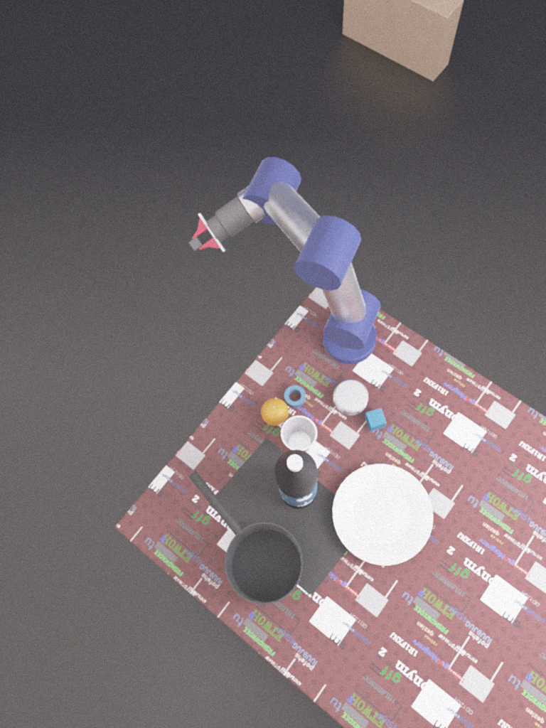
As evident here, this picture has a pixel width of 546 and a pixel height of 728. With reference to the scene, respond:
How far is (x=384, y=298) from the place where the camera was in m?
2.570

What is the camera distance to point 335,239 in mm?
1268

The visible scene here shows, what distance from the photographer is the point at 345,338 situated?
151.8cm

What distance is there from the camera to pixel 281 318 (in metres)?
2.566

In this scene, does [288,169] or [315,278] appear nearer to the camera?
[315,278]

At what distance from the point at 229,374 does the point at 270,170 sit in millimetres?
1154

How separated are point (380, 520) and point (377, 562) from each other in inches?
3.86

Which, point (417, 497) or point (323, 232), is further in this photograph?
point (417, 497)

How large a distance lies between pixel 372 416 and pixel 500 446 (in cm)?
31.3

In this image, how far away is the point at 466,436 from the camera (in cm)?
156.1

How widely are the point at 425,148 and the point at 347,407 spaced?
5.580 ft

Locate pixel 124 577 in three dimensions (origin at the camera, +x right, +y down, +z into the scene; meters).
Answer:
(-0.519, 0.744, 2.247)

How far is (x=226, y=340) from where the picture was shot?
2.546 m

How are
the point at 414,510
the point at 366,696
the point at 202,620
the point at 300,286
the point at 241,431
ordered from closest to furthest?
the point at 366,696
the point at 414,510
the point at 241,431
the point at 202,620
the point at 300,286

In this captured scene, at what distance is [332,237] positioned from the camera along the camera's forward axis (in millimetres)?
1269

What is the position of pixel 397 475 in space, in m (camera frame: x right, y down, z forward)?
(0.292, 0.262, 1.520)

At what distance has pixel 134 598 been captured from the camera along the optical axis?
7.284 ft
